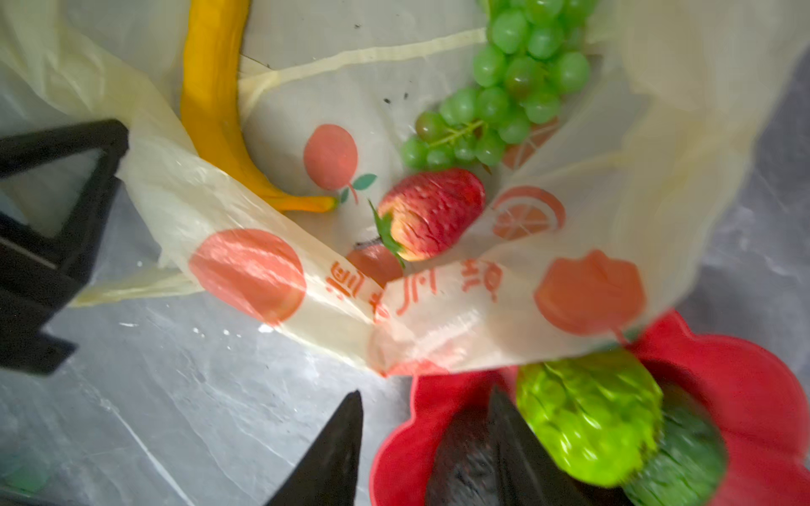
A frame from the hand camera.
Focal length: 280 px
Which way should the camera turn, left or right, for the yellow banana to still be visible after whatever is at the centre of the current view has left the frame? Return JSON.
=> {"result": "left"}
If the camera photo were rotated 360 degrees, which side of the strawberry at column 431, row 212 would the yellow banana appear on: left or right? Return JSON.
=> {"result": "left"}
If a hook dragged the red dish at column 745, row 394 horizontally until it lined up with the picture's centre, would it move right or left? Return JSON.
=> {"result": "left"}
